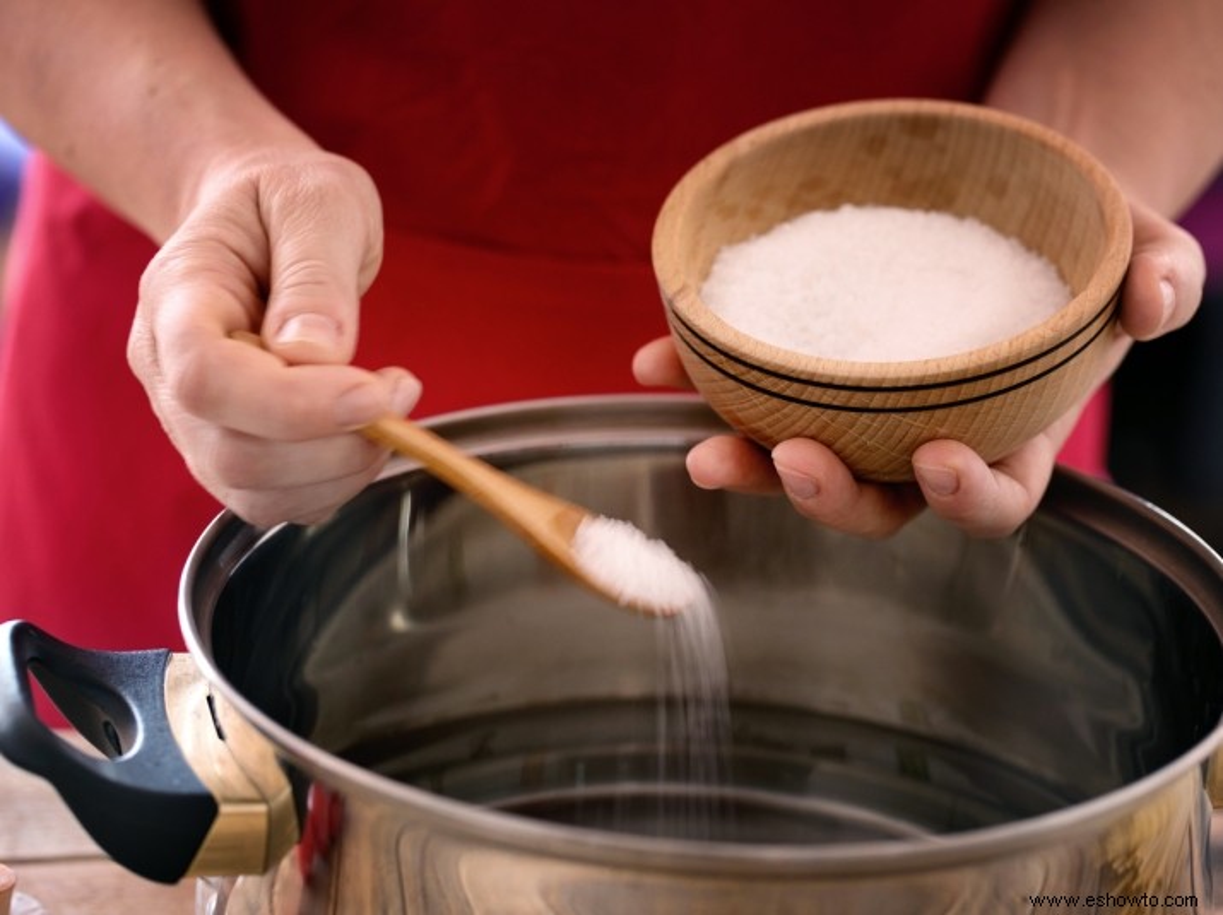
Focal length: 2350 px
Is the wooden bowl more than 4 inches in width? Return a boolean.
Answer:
true
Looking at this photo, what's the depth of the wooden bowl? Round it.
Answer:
27 inches
